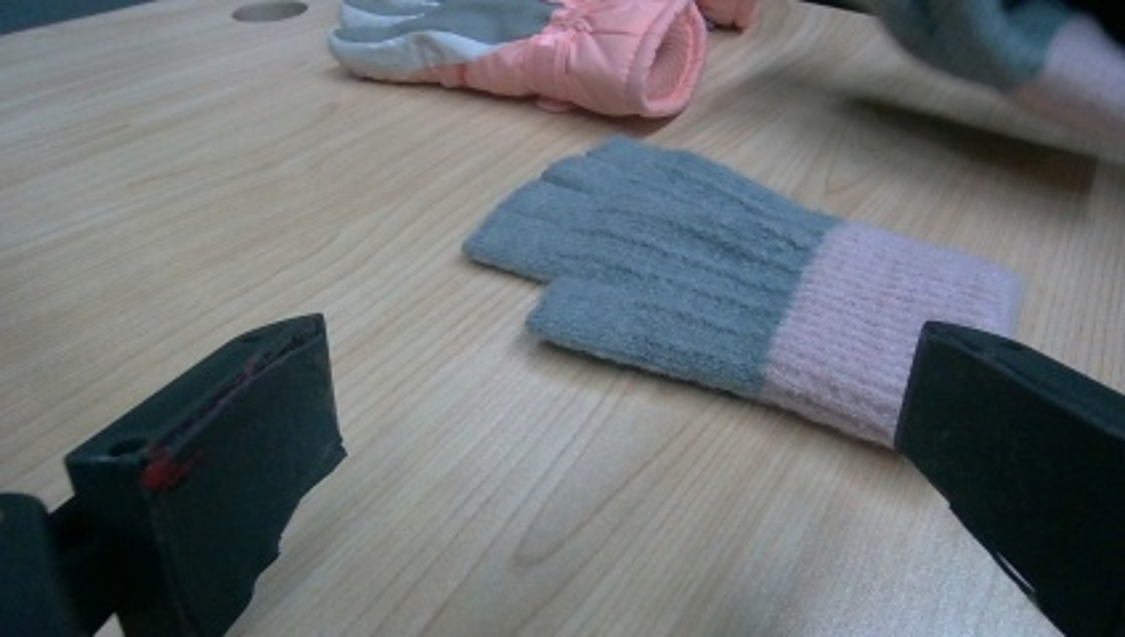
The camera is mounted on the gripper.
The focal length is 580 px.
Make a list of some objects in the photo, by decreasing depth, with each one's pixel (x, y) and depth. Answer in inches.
1. pink and gray padded glove: [608, 57]; 9.5 in
2. gray and pink knit glove: [1059, 62]; 7.9 in
3. gray and pink knit glove: [669, 264]; 6.9 in

